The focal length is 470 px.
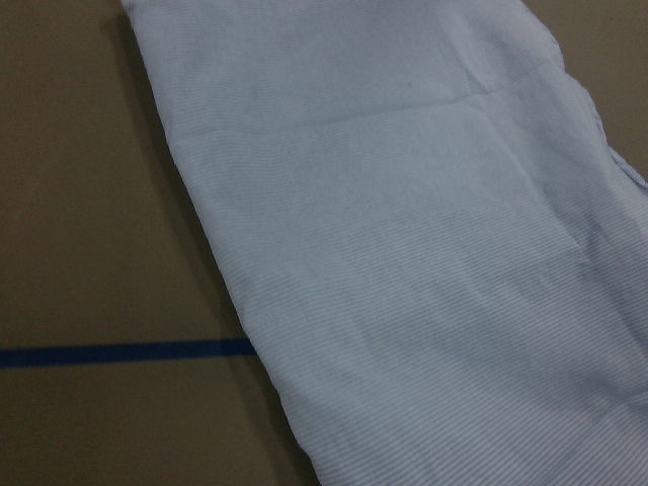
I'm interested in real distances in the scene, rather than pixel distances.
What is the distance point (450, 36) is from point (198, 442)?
0.37 m

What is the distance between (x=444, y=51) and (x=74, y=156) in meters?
0.30

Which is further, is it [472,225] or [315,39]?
[315,39]

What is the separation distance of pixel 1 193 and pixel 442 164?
0.911 ft

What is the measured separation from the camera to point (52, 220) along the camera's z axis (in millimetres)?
263

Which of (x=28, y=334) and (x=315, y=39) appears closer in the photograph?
(x=28, y=334)

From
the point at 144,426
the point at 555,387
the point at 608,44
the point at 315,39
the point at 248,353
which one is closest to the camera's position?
the point at 144,426

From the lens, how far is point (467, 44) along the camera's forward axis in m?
0.41

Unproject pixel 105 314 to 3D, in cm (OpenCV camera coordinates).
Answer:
(-11.7, 3.7, 25.2)

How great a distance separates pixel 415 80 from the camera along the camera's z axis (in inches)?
14.51

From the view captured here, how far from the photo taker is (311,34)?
0.35 m

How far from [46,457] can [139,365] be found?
0.06m

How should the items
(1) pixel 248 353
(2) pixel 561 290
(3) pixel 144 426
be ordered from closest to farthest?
1. (3) pixel 144 426
2. (1) pixel 248 353
3. (2) pixel 561 290

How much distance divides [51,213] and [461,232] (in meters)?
0.25

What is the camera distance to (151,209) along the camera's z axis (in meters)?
0.28

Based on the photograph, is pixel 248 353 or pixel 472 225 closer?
pixel 248 353

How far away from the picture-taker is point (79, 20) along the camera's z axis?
0.31m

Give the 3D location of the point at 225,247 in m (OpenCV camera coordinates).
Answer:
(-0.058, 0.001, 0.276)

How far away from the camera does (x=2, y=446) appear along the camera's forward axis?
21.9 centimetres

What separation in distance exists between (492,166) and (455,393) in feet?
0.58

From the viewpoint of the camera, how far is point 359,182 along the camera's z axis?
1.022 ft

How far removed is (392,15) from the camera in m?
0.39

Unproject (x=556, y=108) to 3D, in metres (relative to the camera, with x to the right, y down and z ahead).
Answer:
(0.189, -0.112, 0.384)
